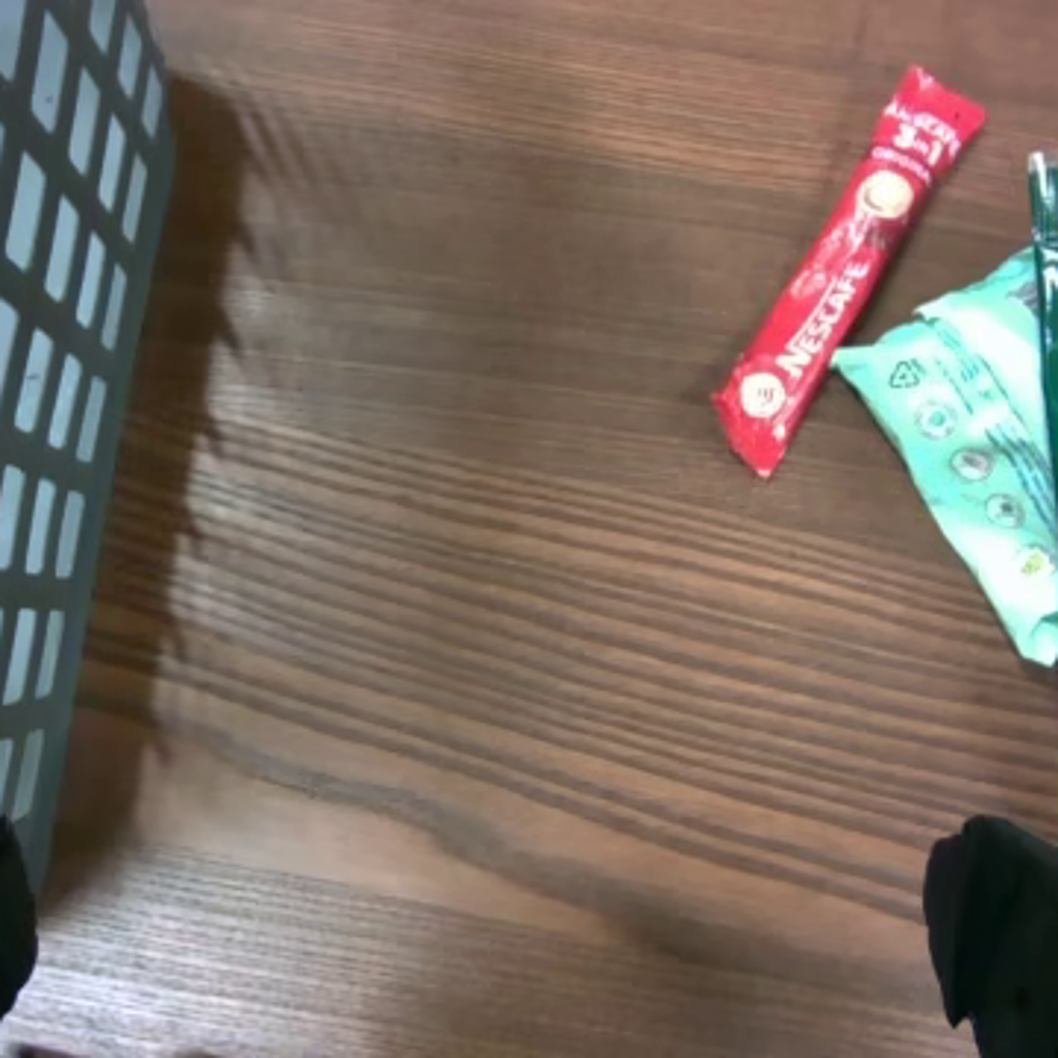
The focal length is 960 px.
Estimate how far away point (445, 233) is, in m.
0.350
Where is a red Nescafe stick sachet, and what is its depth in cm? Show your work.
Location: (933, 121)
Edges: (734, 449), (948, 91)
Size in pixels = sqrt((948 - 734)**2 + (449 - 91)**2) = 417 px
True size ~ 15.1 cm
Depth = focal length * true size / size in pixels = 960 * 15.1 / 417 = 34.8 cm
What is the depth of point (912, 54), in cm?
35.0
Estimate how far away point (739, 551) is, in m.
0.331
